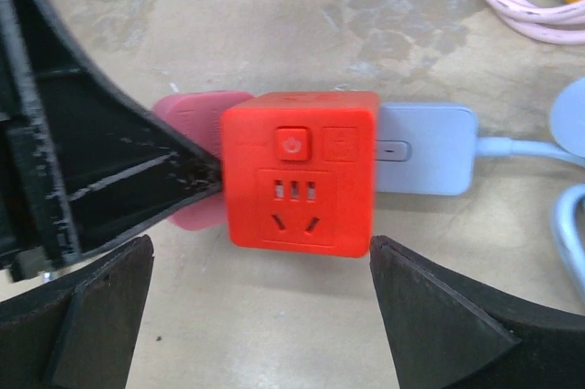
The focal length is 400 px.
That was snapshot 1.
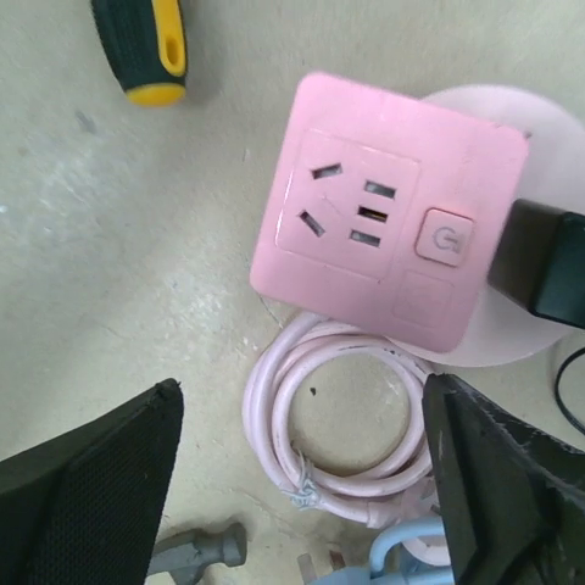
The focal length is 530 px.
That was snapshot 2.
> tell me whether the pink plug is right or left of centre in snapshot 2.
Right.
